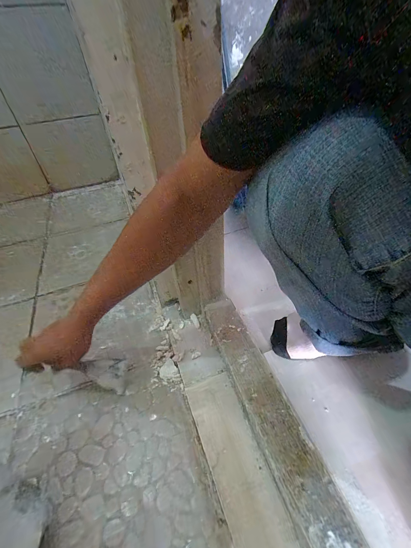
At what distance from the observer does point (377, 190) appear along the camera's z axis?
0.842 ft

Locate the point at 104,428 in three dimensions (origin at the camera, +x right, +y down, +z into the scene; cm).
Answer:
(-17.6, 26.9, 42.9)

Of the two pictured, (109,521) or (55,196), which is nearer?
(109,521)

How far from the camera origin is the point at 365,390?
0.43 meters

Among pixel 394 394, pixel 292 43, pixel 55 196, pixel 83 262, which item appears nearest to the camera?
pixel 292 43

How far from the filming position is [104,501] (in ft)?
1.19

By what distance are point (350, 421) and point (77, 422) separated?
467mm

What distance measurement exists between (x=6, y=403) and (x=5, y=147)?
35.19 inches

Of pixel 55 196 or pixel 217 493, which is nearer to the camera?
pixel 217 493

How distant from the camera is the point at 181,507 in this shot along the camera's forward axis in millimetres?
352

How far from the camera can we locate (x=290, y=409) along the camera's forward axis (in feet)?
1.25

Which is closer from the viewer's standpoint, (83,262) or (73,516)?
(73,516)

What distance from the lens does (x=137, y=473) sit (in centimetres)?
38.5

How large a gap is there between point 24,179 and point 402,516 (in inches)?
56.94

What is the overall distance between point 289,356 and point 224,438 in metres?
0.19

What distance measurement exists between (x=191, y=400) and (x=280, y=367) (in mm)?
178

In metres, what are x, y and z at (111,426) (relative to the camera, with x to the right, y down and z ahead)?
(-0.163, 0.266, 0.430)

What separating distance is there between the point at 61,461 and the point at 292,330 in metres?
0.46

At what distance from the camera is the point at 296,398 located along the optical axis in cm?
43.5

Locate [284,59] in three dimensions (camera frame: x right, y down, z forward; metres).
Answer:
(0.059, -0.159, 0.182)

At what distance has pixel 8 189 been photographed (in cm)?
106.5

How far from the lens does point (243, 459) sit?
37.7 centimetres

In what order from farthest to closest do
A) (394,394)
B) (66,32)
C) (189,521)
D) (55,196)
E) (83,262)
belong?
1. (55,196)
2. (83,262)
3. (394,394)
4. (189,521)
5. (66,32)
